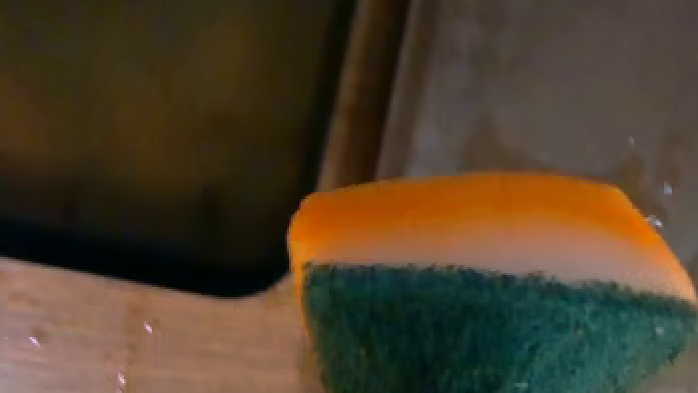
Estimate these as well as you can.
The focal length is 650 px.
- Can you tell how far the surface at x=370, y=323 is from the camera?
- ~2.8 inches.
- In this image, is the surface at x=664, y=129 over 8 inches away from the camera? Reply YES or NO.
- YES.
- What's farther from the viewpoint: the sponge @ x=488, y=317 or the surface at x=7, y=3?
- The surface at x=7, y=3.
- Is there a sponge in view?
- Yes, there is a sponge in view.
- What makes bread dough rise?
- Yeast
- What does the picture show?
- A blurry close-up shows an orange and green sponge over a brownish surface with a dark, round-cornered area at the upper left.
